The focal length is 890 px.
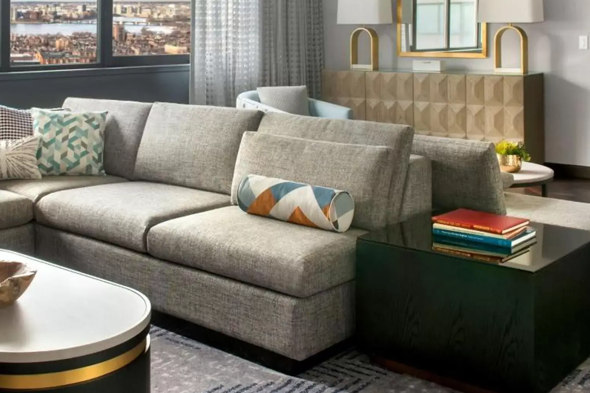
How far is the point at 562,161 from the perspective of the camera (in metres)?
7.20

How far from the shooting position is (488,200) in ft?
11.1

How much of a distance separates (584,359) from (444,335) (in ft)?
1.95

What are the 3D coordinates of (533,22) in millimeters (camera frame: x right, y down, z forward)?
(1843, -1349, 6884)

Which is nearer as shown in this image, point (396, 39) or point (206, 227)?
point (206, 227)

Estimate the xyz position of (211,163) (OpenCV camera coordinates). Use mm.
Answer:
(-386, -152, 4085)

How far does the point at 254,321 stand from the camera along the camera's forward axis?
121 inches

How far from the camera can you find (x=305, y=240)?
310 centimetres

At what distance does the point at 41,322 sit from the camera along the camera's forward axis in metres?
2.33

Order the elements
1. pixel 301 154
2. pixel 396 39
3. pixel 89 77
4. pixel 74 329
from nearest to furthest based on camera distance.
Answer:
pixel 74 329, pixel 301 154, pixel 89 77, pixel 396 39

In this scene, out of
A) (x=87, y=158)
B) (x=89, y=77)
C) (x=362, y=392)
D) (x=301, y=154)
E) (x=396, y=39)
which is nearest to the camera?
(x=362, y=392)

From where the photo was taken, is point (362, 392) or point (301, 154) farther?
point (301, 154)

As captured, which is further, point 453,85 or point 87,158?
point 453,85

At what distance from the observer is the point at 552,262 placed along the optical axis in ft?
9.13

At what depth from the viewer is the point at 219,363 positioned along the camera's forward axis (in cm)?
312

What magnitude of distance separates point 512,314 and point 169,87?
505 centimetres

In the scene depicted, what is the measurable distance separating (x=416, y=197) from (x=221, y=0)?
14.6 ft

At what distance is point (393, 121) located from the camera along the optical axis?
769cm

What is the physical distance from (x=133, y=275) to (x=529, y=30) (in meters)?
4.76

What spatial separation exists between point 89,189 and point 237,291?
1.23 m

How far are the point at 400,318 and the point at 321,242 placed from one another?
368mm

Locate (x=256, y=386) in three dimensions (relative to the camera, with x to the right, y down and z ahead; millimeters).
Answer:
(-128, 619, 2929)

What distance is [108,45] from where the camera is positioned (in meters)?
6.80
